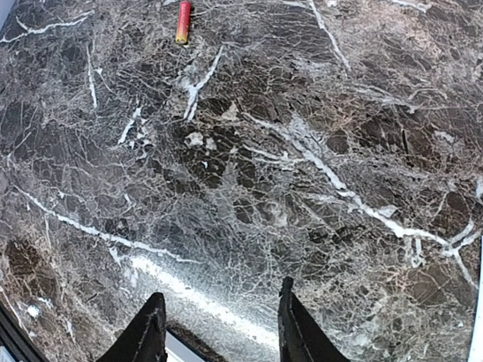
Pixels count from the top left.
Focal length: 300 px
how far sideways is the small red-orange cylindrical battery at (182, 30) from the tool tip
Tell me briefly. About 36 millimetres to the left, I think.
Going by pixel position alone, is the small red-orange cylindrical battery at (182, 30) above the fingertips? Yes.
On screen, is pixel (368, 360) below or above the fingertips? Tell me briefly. In the photo, pixel (368, 360) is below the fingertips.
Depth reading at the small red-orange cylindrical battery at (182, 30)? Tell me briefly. Close to 256 millimetres.
